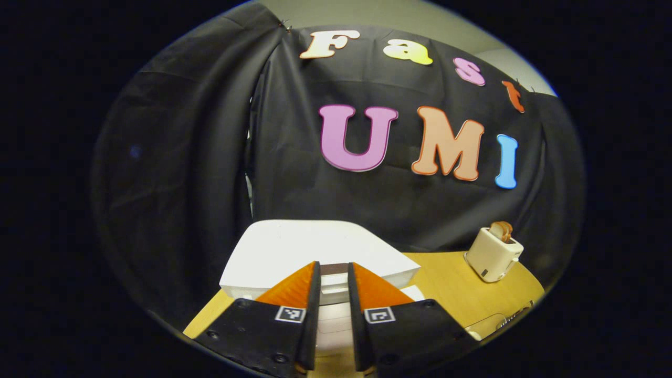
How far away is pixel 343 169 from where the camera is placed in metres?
0.658

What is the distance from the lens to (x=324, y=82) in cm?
57.9

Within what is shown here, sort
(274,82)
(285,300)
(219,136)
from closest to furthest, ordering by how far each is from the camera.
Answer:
(285,300)
(219,136)
(274,82)

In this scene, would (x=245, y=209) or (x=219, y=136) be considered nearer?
(x=219, y=136)

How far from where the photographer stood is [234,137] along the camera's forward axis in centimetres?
51.6

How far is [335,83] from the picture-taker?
572 millimetres

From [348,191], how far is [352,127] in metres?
0.294

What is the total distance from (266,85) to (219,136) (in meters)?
0.320

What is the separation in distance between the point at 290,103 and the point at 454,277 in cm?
96.7

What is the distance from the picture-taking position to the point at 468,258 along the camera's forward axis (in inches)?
17.42

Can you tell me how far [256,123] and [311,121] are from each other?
0.757 feet

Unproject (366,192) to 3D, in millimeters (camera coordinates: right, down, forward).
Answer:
(122, 8, 663)

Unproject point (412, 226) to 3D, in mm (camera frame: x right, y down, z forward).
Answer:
(327, 170, 654)

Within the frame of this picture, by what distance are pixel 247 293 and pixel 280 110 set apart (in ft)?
2.310

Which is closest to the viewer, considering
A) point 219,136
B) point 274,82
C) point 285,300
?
point 285,300

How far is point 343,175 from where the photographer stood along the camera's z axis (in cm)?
66.4

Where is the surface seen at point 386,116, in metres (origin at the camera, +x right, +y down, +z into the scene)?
(0.189, -0.320, 0.560)

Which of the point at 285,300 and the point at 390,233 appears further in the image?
the point at 390,233

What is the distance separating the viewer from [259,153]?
60.1 centimetres

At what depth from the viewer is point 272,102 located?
571 millimetres

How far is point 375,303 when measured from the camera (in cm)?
7.9

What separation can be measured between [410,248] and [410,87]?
0.787 m

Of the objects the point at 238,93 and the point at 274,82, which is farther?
the point at 274,82
